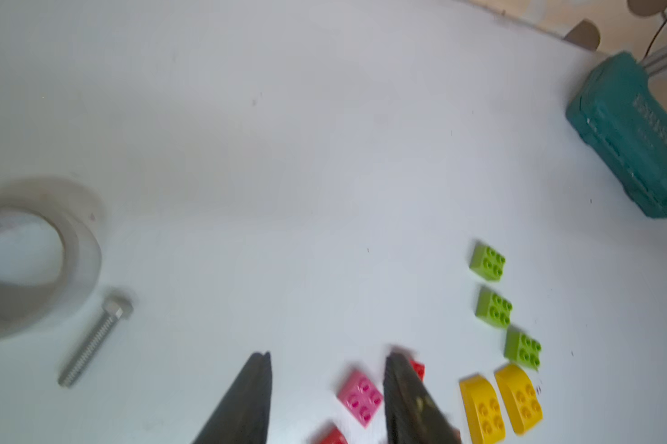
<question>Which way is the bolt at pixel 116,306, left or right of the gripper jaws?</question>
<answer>Left</answer>
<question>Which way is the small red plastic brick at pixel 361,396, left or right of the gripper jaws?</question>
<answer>Right</answer>
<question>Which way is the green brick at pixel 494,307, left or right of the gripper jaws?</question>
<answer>Right</answer>
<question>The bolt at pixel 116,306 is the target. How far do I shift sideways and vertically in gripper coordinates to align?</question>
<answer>Left: 17.0 centimeters, then down: 9.5 centimeters</answer>
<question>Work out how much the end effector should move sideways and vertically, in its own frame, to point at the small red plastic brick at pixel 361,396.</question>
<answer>Right: 3.2 centimeters, then down: 20.2 centimeters</answer>
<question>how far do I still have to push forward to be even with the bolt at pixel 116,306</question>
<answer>11.8 centimeters</answer>
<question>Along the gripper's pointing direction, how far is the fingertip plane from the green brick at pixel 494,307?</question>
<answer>20.5 centimeters</answer>
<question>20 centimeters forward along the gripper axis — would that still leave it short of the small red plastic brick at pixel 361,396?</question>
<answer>No</answer>
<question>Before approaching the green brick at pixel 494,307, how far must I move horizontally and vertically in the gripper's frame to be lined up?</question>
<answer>Right: 19.8 centimeters, then down: 18.6 centimeters</answer>
